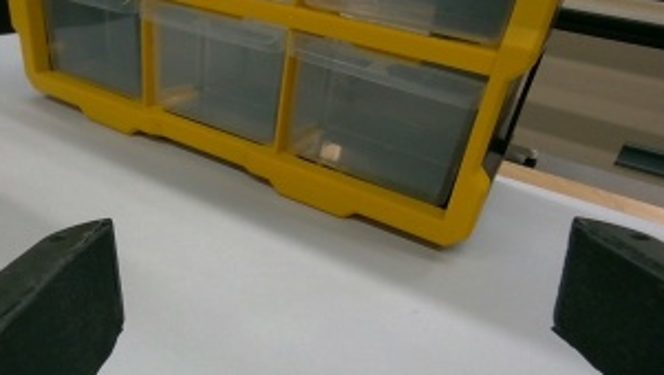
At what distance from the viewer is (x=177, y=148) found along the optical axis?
1.192 feet

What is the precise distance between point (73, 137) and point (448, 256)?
0.934ft

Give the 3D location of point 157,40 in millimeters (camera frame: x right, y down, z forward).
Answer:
(-126, -106, 341)

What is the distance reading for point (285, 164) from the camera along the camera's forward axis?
0.314 meters

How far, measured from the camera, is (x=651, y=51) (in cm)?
111.1

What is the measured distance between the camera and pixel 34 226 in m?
0.248

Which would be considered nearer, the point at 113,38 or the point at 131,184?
the point at 131,184

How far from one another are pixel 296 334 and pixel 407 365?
0.164 feet

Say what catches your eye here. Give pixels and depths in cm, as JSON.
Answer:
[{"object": "yellow organizer", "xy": [272, 168], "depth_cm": 31.8}]

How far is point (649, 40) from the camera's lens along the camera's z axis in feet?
3.186

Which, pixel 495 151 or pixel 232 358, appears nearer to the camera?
pixel 232 358

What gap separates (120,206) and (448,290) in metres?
0.197

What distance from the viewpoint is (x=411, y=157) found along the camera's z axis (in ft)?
0.958

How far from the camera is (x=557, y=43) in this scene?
1.181 metres

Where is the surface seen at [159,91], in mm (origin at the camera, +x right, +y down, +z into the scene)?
(-131, -73, 357)

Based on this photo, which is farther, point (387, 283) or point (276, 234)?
point (276, 234)

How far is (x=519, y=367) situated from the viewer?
22.0cm

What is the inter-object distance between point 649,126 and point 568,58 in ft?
0.795
